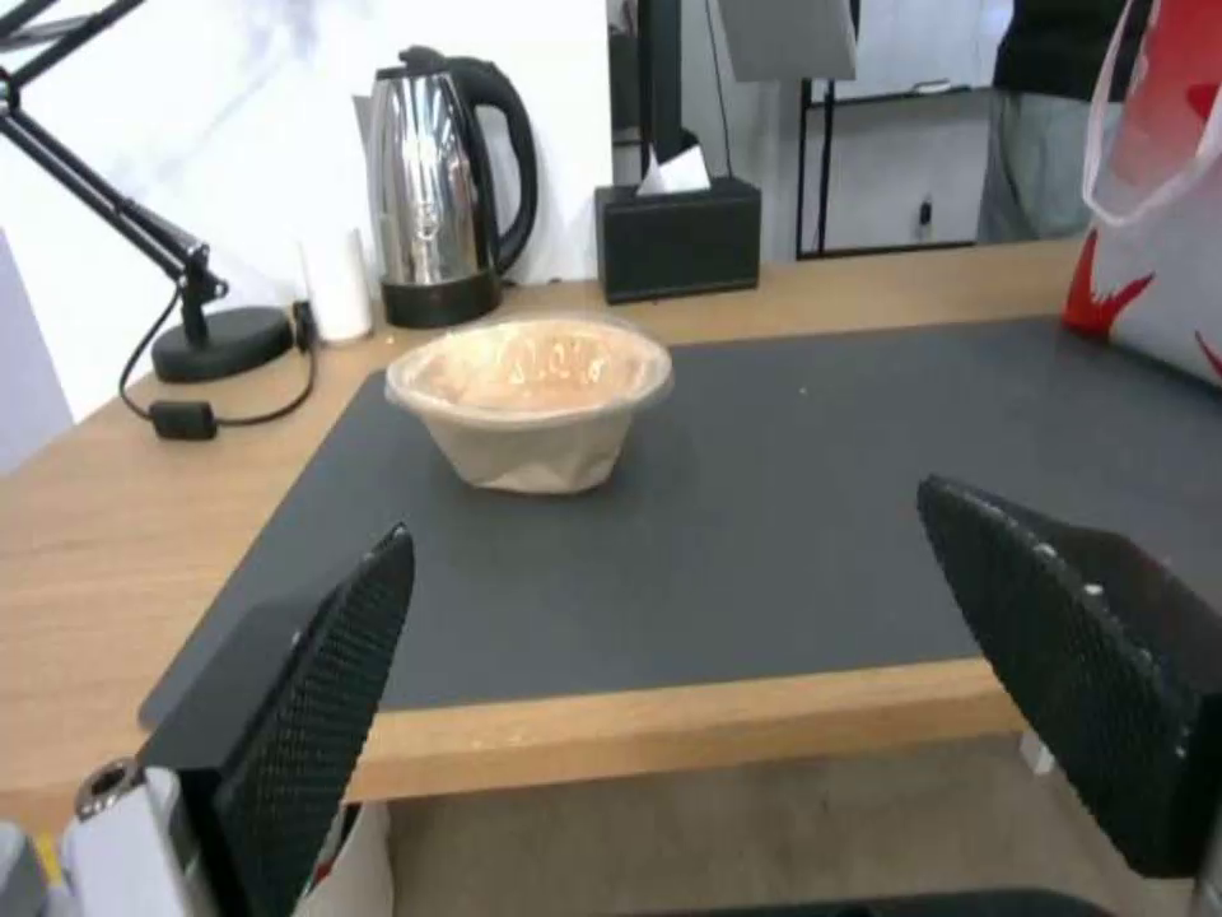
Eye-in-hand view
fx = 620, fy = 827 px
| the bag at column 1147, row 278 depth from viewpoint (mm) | 516 |
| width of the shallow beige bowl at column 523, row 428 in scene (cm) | 16.5 |
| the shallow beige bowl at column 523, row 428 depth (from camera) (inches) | 14.4 |
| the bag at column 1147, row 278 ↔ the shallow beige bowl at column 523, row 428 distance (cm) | 53.6 |
